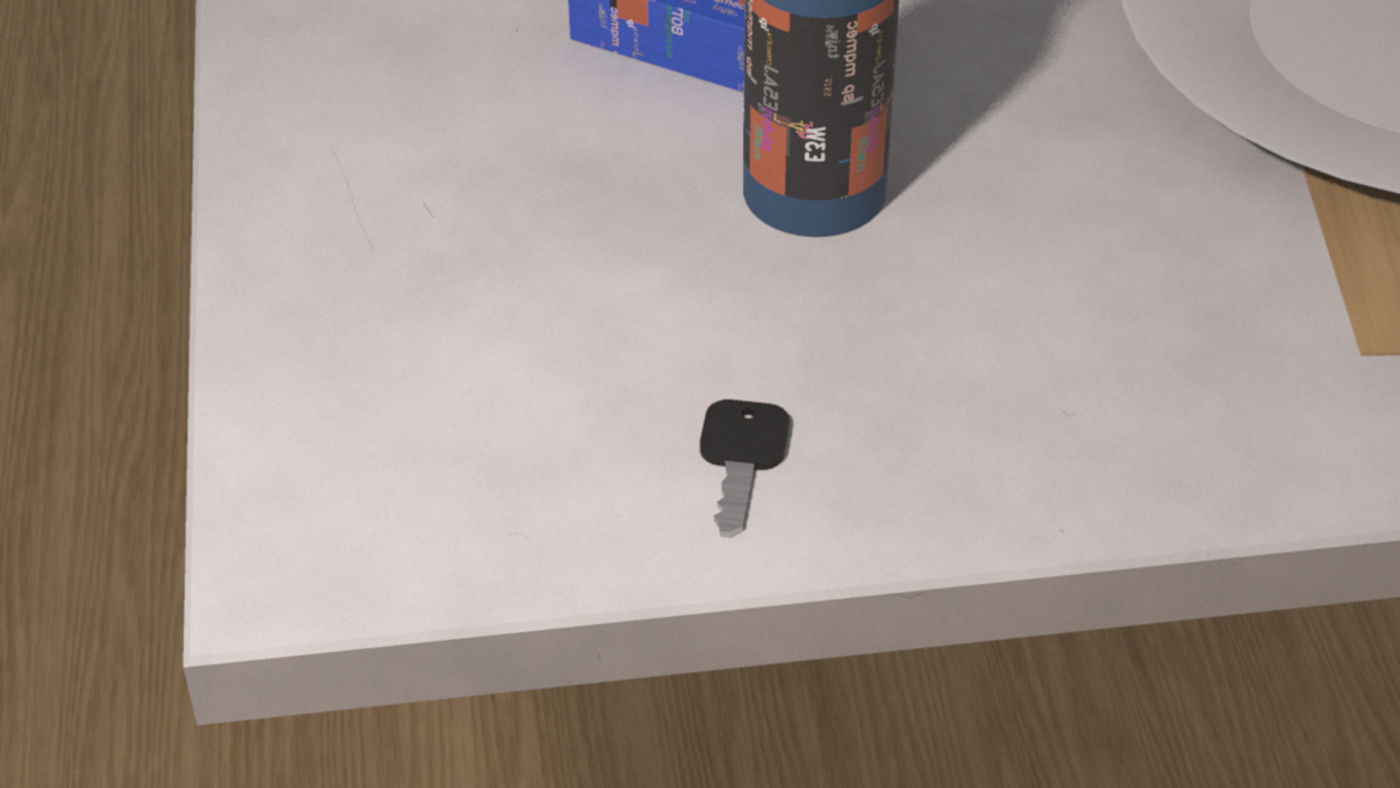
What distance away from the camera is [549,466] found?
0.698 m

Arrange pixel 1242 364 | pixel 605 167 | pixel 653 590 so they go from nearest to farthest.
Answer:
pixel 653 590
pixel 1242 364
pixel 605 167

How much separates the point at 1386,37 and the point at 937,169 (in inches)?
6.61

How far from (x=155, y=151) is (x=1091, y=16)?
1.421 metres

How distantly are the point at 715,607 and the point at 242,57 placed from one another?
11.45 inches

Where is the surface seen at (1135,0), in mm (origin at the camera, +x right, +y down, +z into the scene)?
(146, -132, 829)

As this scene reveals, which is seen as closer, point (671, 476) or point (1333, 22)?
point (671, 476)

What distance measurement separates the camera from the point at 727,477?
692 millimetres

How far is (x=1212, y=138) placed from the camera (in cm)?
80.3

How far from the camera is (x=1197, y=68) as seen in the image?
80.5cm

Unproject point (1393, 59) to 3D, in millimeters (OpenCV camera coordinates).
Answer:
(232, -112, 824)

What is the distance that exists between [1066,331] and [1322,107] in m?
0.137

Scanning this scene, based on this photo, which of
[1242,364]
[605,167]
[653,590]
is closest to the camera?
[653,590]

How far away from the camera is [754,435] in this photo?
703mm

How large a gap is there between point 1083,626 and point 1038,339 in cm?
9.4

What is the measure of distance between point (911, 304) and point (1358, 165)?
5.88 inches

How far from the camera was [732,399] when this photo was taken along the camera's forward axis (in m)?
0.713

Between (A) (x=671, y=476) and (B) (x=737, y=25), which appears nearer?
(A) (x=671, y=476)

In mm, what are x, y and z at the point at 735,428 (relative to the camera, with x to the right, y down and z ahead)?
(10, 10, 705)

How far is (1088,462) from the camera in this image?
699mm

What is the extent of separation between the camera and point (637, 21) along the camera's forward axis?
0.822 m

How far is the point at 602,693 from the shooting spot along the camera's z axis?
1.708 meters
